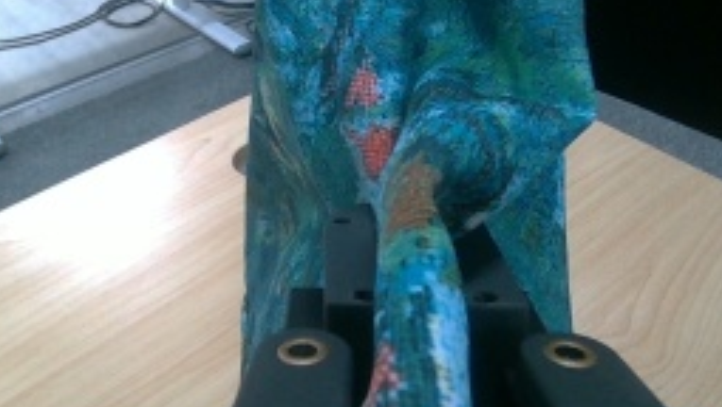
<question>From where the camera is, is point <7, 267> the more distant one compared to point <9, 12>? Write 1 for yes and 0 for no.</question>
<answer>0</answer>
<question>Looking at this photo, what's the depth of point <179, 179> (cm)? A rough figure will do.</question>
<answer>48 cm</answer>
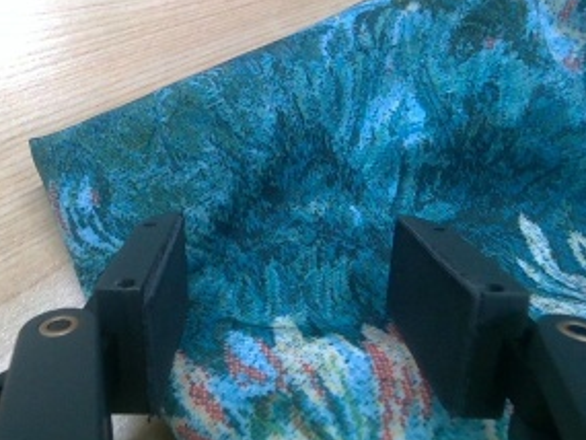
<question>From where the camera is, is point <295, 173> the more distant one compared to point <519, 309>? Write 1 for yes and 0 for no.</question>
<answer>1</answer>
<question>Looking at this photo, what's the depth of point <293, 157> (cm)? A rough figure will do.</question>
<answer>11 cm</answer>
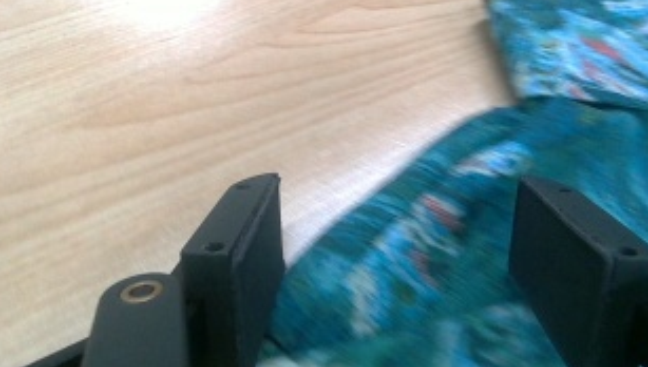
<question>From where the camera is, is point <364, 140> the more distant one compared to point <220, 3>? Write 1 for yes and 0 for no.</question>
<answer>0</answer>
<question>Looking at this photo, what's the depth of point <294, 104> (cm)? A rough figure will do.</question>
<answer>13 cm</answer>
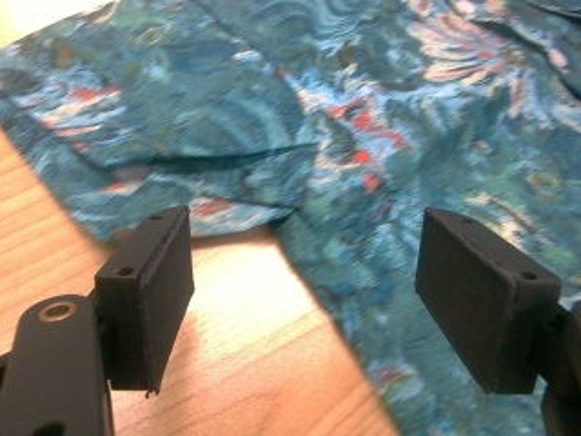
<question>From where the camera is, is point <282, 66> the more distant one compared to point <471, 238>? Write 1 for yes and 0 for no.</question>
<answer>1</answer>
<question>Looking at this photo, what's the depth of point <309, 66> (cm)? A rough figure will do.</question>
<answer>20 cm</answer>
